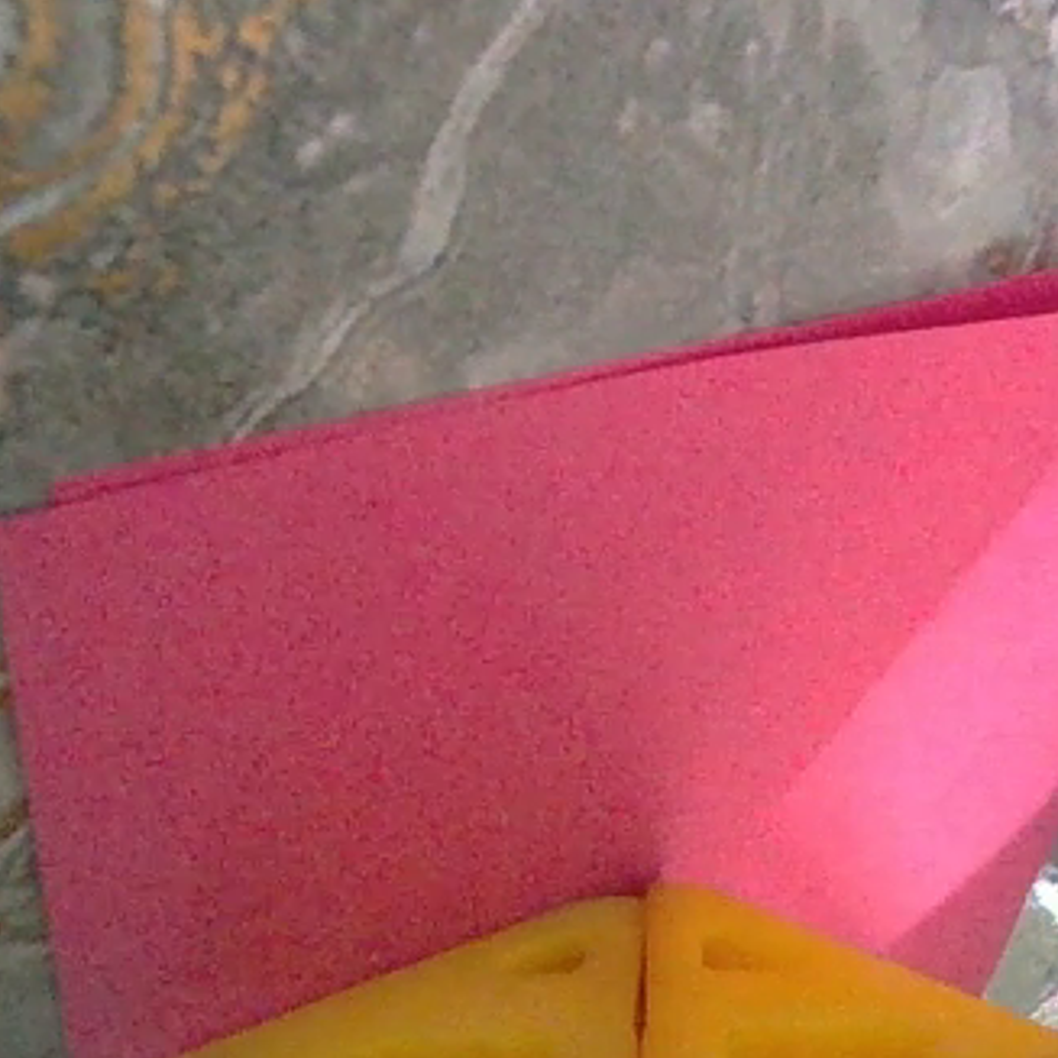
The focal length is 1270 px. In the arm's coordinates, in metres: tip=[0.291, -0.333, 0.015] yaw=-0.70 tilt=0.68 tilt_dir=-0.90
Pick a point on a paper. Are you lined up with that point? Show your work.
Paper: at (535, 645)
Where the gripper would land if it went straight down: (621, 950)
Error right in the picture ≈ -0.008 m
Error up in the picture ≈ 0.035 m
Picture right, in the arm's axes = (cos(yaw), sin(yaw)) = (cos(-0.70), sin(-0.70)) = (0.765, -0.644)
Picture up, in the arm's axes = (-sin(yaw), cos(yaw)) = (0.644, 0.765)
Move = error right * picture right + error up * picture up = -0.008 * (0.765, -0.644) + 0.035 * (0.644, 0.765) = (0.016, 0.032) m
Goal = tip + move = (0.291, -0.333) + (0.016, 0.032) = (0.307, -0.301) m
Length of the move = sqrt(0.016^2 + 0.032^2) = 0.036 m
Lined up (within 0.02 m)? 0.036 >= 0.02, so no
